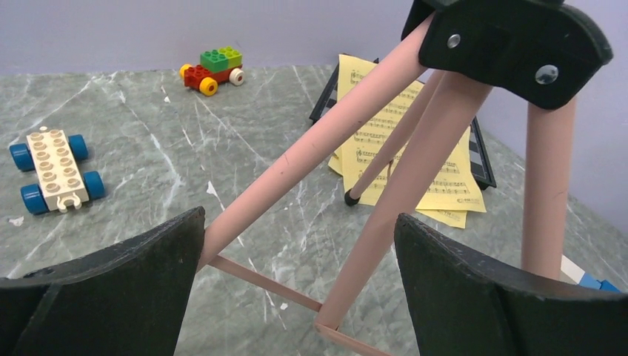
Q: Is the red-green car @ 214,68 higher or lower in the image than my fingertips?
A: Higher.
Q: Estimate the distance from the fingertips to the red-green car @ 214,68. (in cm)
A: 44.1 centimeters.
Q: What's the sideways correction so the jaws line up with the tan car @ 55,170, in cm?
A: Left 24.6 centimeters.
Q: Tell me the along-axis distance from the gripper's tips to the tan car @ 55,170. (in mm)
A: 119 millimeters.
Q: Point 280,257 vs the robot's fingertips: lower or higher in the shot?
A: Lower.
